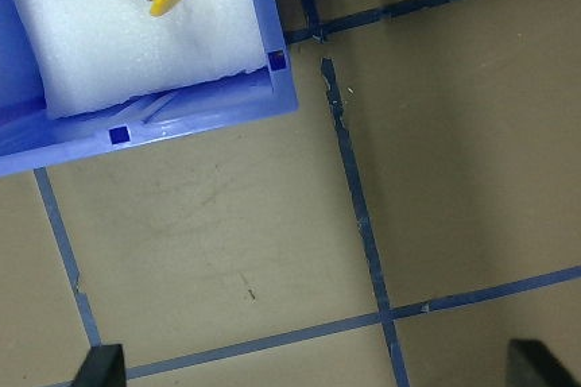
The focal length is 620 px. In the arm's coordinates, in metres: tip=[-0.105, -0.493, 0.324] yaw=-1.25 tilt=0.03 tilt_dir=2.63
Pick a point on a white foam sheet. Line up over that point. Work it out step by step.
White foam sheet: at (101, 49)
Where the gripper would land: (292, 149)
Gap right in the picture ≈ -0.135 m
Gap up in the picture ≈ 0.081 m
Picture right, in the arm's axes = (cos(yaw), sin(yaw)) = (cos(-1.25), sin(-1.25)) = (0.315, -0.949)
Picture up, in the arm's axes = (-sin(yaw), cos(yaw)) = (0.949, 0.315)
Move = gap right × picture right + gap up × picture up = -0.135 × (0.315, -0.949) + 0.081 × (0.949, 0.315) = (0.034, 0.154) m
Goal = tip + move = (-0.105, -0.493) + (0.034, 0.154) = (-0.071, -0.339) m
Distance to move = √(0.034² + 0.154²) = 0.158 m
Lined up before moving (within 0.02 m)? 0.158 ≥ 0.02, so no
